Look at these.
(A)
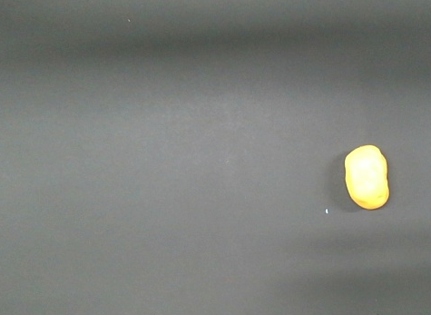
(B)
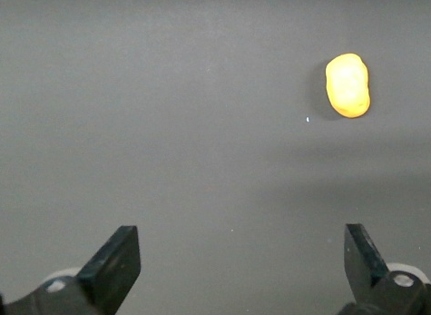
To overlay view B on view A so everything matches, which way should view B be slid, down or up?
down
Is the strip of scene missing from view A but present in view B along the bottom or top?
bottom
